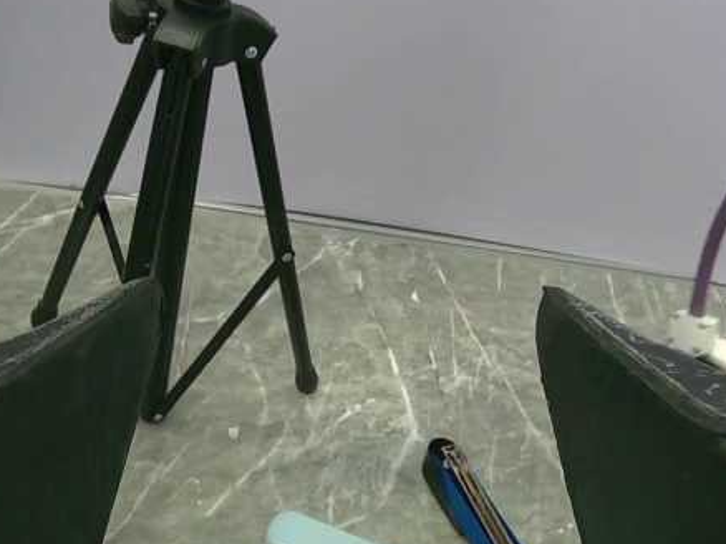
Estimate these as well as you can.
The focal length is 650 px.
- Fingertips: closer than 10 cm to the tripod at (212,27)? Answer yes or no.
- no
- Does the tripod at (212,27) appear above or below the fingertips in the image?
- above
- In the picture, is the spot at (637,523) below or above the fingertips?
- below
